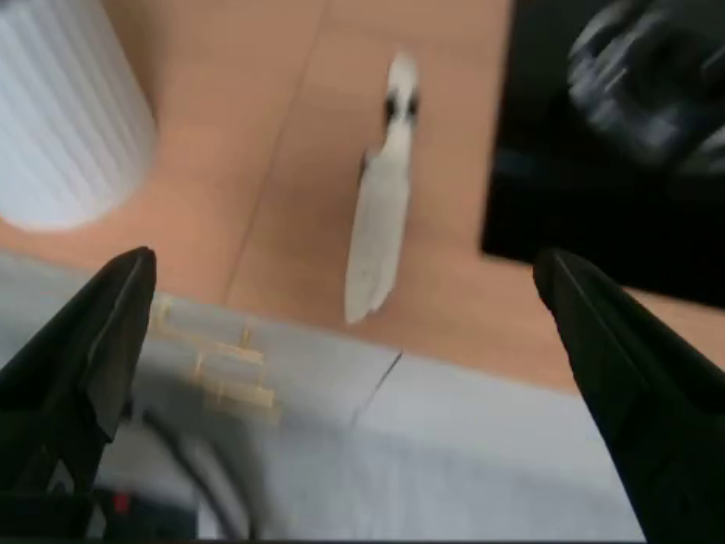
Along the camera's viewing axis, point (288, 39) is 20.6 inches out.
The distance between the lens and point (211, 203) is 17.4 inches.
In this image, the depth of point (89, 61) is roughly 12.3 inches.
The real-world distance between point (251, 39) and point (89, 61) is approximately 9.3 inches.
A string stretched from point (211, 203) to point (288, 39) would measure 8.2 inches.
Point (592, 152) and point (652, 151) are 2.4 inches apart.
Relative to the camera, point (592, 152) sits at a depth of 20.2 inches.
